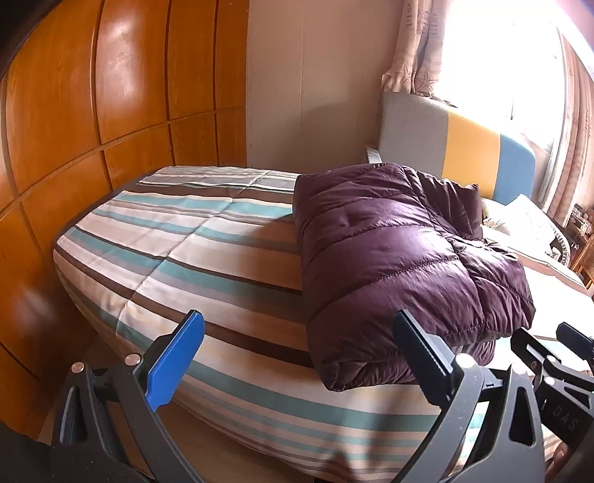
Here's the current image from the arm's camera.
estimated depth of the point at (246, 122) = 1475 mm.
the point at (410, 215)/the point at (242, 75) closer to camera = The point at (410, 215).
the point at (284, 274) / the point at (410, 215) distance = 176 mm.
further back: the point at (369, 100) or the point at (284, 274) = The point at (369, 100).
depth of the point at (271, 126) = 1444 mm.
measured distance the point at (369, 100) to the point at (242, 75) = 878 mm.
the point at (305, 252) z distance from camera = 240 mm.
